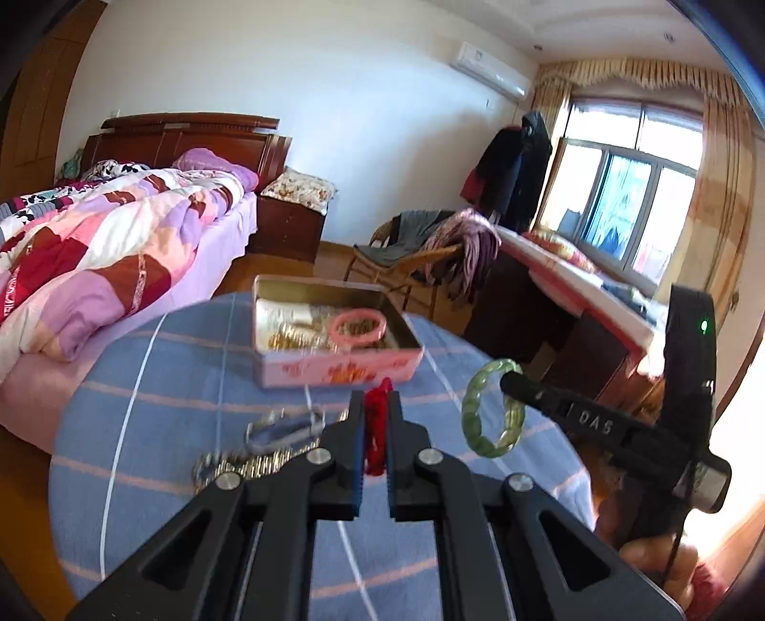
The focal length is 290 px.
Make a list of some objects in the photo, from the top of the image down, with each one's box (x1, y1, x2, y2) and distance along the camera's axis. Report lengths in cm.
dark jacket: [462, 111, 552, 233]; 185.1 cm
purple pillow: [173, 148, 259, 193]; 149.3 cm
wooden nightstand: [247, 197, 325, 263]; 199.7 cm
wicker chair: [343, 220, 462, 321]; 126.8 cm
pink box: [252, 276, 424, 387]; 33.7 cm
pink bracelet: [328, 308, 387, 348]; 36.2 cm
gray bangle: [245, 407, 326, 455]; 25.2 cm

